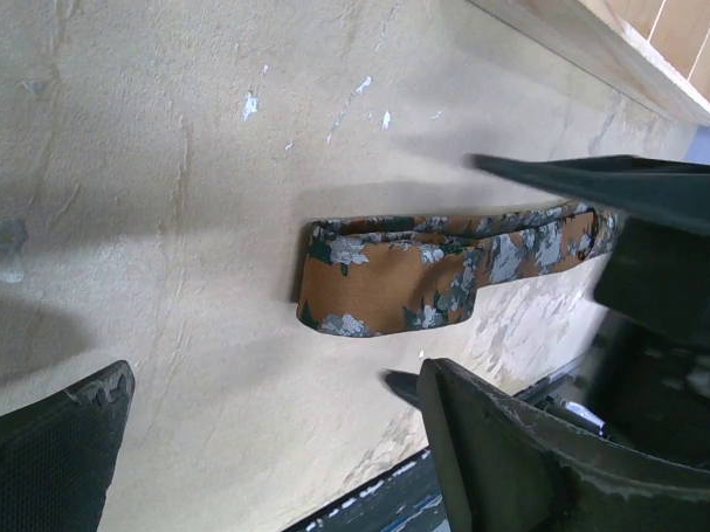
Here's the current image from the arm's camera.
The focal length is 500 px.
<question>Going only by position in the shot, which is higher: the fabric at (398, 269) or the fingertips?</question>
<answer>The fabric at (398, 269).</answer>
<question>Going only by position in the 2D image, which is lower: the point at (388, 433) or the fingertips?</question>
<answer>The point at (388, 433).</answer>
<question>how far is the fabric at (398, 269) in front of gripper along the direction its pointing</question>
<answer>Approx. 5 centimeters.</answer>
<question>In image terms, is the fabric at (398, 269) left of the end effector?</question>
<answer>Nope</answer>
